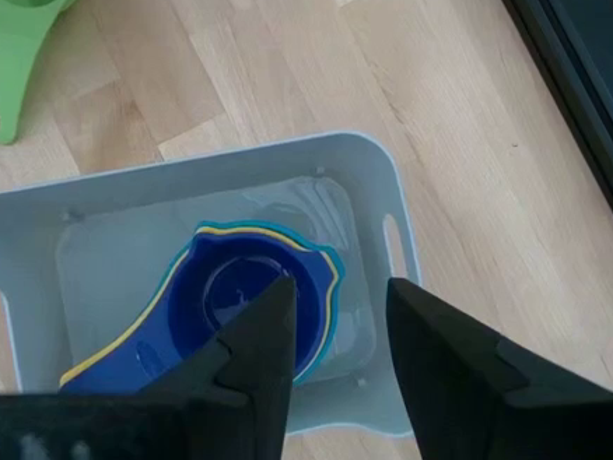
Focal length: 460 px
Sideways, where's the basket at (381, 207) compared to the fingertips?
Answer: Roughly 2.8cm right for the basket at (381, 207).
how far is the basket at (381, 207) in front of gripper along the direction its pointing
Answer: About 12.3cm along the axis.
